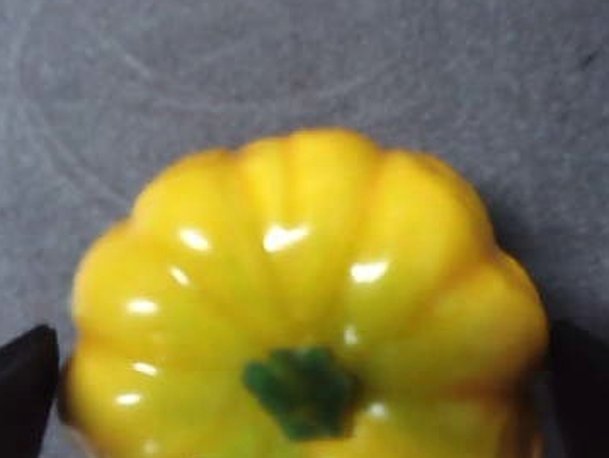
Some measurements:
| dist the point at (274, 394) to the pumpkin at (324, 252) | 2.1 cm |
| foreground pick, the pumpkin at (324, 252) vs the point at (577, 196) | The pumpkin at (324, 252) |
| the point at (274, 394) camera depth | 10.4 cm |
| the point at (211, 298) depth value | 11.0 cm |
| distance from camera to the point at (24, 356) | 11.2 cm |
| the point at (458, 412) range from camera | 11.0 cm |
